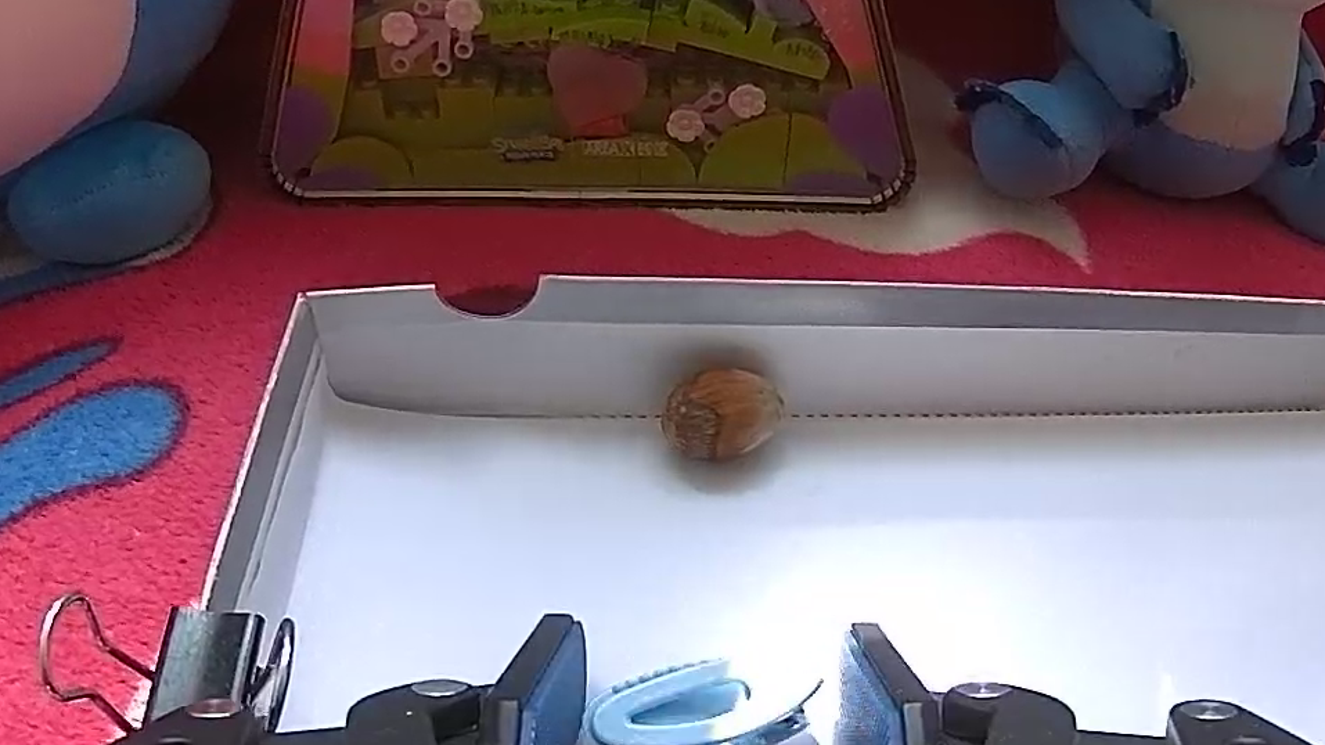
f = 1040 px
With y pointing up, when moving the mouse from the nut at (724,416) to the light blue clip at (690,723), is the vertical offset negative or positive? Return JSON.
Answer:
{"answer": "negative"}
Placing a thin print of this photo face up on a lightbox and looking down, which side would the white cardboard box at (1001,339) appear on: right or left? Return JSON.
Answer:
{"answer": "right"}
